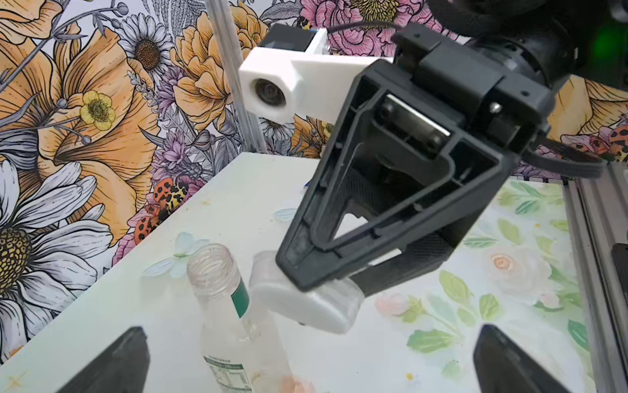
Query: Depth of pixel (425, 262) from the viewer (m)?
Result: About 0.159 m
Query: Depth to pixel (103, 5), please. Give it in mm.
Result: About 549 mm
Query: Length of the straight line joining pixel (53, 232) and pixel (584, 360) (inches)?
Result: About 28.5 in
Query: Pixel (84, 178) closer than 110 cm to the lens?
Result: Yes
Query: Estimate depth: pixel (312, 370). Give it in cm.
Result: About 42.3 cm
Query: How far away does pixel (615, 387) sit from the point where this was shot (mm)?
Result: About 350 mm
